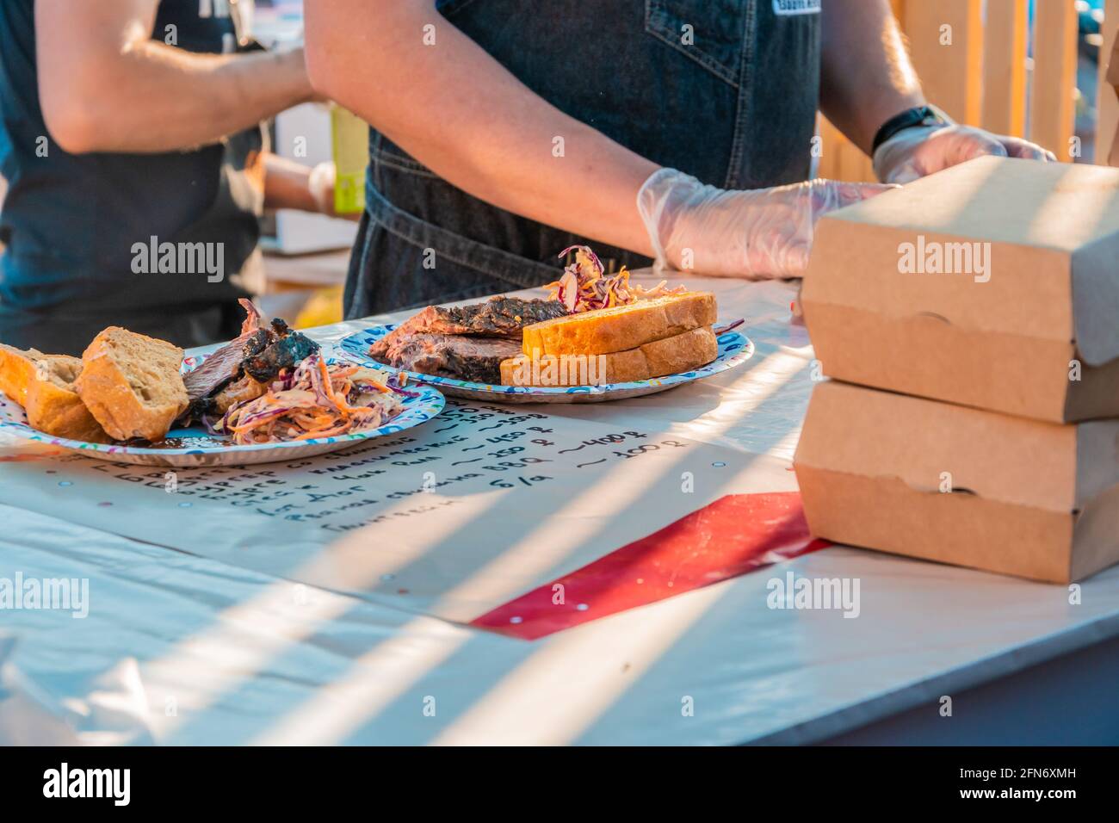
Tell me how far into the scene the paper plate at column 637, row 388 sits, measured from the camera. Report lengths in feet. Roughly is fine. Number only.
4

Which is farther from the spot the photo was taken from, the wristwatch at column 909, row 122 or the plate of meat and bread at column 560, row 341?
wristwatch

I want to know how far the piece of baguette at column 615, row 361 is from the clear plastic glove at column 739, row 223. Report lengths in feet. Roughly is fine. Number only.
1

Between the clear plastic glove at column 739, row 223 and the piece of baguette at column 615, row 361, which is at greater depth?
clear plastic glove

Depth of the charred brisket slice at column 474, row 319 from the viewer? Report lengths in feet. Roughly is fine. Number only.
4

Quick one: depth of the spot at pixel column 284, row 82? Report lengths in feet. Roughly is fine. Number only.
6

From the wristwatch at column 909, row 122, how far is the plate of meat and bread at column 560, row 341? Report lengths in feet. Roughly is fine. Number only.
2

